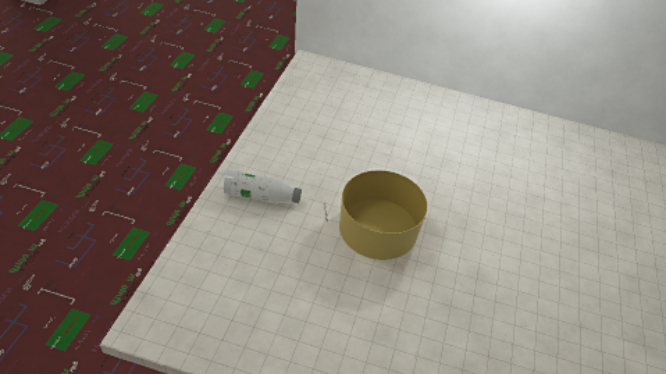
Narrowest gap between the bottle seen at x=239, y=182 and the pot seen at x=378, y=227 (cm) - 8.7 centimetres
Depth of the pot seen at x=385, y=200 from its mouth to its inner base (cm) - 8.0 centimetres
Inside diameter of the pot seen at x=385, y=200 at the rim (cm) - 16.2 centimetres
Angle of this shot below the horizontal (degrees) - 45 deg
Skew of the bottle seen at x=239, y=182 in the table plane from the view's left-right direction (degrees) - 11 deg
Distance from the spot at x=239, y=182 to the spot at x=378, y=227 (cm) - 28.8 centimetres
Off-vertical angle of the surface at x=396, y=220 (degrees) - 90 deg
